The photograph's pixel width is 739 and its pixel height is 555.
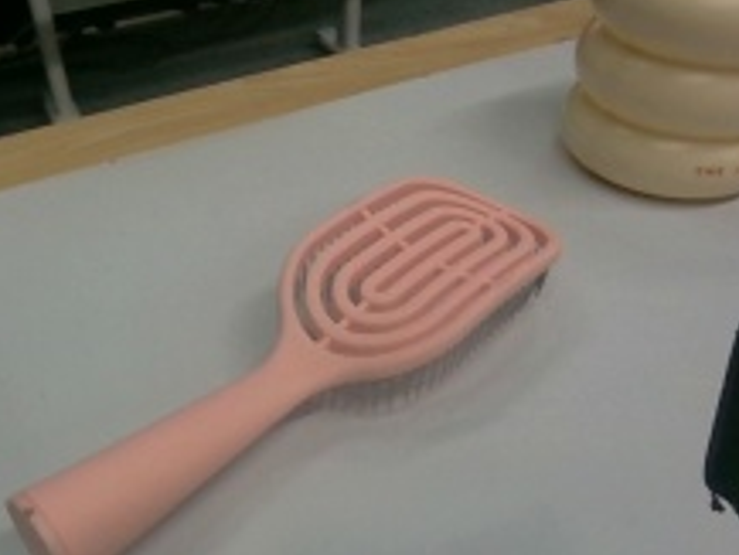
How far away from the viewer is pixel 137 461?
198 mm

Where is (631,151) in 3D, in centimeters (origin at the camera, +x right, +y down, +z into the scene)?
(11.7, -5.7, 35.5)

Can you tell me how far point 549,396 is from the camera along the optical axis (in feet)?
0.87

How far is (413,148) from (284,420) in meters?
0.19

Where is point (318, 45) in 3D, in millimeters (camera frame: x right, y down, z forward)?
(-142, -616, 1993)

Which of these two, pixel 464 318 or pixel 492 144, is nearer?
pixel 464 318

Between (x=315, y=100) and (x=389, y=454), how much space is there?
291mm

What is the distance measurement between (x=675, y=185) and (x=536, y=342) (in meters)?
0.12

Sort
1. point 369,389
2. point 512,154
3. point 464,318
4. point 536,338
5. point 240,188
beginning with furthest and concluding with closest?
point 512,154
point 240,188
point 536,338
point 369,389
point 464,318

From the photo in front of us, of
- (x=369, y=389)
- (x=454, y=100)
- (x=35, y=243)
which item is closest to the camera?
(x=369, y=389)

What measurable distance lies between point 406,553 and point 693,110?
228 millimetres

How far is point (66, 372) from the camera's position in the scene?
0.26 meters

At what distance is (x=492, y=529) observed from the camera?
22.3 cm

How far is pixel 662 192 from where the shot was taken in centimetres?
35.9

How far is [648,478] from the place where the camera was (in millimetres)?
242

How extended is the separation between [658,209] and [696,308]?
0.225ft

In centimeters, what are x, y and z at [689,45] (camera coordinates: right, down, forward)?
(12.7, -9.3, 32.0)

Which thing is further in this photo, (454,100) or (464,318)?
(454,100)

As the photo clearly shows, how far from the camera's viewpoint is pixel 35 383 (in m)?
0.26

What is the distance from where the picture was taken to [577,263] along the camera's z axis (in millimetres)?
326

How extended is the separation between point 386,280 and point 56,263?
14.9 cm

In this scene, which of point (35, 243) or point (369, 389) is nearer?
point (369, 389)

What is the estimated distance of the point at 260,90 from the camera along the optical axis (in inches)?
19.11
